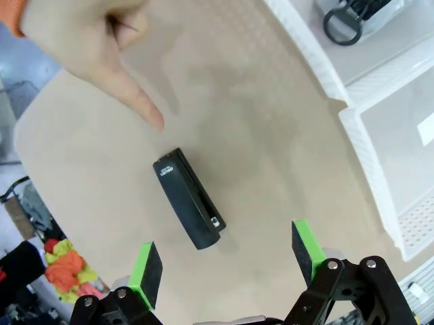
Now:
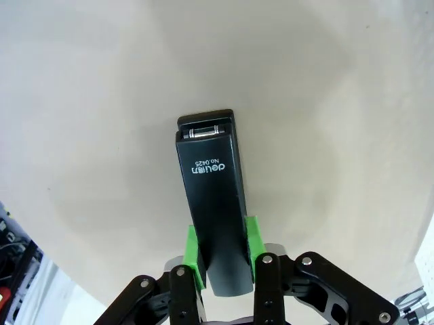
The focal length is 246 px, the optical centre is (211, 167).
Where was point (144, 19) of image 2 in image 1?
[116, 118]
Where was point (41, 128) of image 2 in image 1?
[82, 175]
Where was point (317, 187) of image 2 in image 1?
[228, 175]
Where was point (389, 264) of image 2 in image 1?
[351, 229]
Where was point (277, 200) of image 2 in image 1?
[207, 188]
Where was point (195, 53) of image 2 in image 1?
[139, 126]
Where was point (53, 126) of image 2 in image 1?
[88, 172]
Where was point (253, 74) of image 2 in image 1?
[166, 127]
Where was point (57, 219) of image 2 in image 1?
[94, 227]
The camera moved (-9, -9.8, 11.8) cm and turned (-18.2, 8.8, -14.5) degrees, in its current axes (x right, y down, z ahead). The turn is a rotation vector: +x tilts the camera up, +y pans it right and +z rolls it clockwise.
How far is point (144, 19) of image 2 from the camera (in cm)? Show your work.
Same point in image 1: (116, 118)
Lens distortion: too large to triangulate
Depth by eye ~ 10.0 cm
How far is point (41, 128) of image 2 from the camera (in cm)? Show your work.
Same point in image 1: (82, 175)
Lens distortion: too large to triangulate
Depth by eye ~ 12.1 cm
